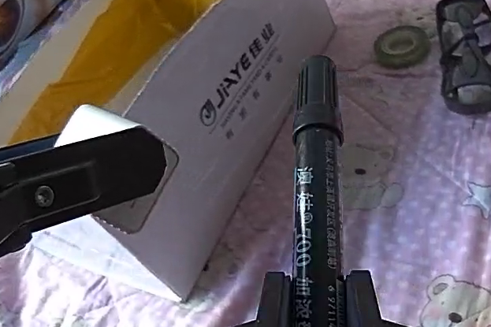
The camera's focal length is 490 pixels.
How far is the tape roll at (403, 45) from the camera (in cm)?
43.8
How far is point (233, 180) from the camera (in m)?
0.352
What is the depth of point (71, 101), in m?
0.457
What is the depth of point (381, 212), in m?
0.310
